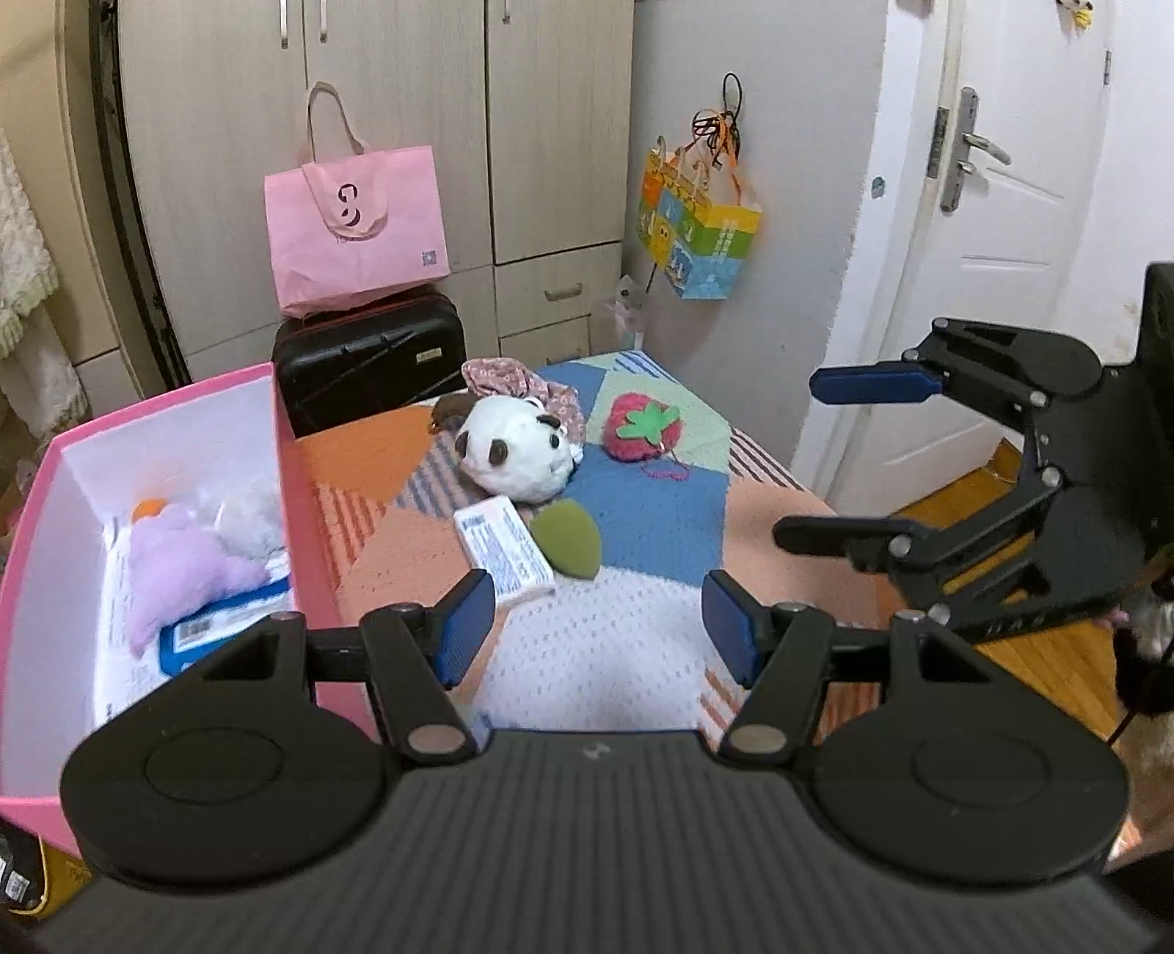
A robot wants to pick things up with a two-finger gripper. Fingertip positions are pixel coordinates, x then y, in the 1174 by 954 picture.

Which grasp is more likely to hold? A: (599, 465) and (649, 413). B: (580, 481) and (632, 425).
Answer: A

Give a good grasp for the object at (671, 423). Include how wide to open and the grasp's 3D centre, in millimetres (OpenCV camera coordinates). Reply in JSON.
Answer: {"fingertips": [[591, 436], [690, 448]], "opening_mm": 81, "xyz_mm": [39, -9, 445]}

